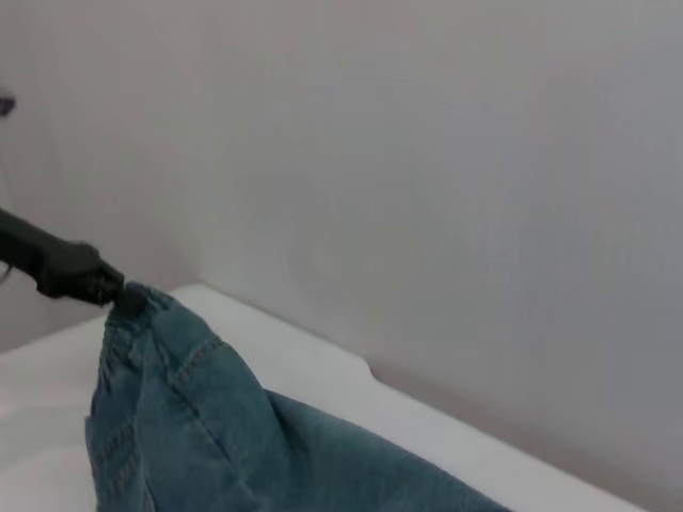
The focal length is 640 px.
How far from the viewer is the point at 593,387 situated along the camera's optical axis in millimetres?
505

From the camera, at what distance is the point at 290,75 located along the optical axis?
0.638 meters

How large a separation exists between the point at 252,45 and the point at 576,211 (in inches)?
14.87

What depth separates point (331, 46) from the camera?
58.7 cm

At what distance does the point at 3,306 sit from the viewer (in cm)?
125.5

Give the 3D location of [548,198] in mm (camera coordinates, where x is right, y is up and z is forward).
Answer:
(147, 43, 478)

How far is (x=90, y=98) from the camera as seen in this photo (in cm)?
97.8

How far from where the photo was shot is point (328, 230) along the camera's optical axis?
2.223ft

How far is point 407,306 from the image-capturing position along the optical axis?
0.629 metres

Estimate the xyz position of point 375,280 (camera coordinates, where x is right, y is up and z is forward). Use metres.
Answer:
(0.027, -0.023, 0.650)

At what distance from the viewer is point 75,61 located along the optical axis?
969 millimetres

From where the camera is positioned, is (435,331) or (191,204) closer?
(435,331)

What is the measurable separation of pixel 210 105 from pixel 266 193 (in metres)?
0.125

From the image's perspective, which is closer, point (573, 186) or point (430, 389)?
point (573, 186)

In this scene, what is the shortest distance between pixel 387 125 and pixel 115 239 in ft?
2.242

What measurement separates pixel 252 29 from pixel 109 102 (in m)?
0.372

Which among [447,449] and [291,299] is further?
[291,299]
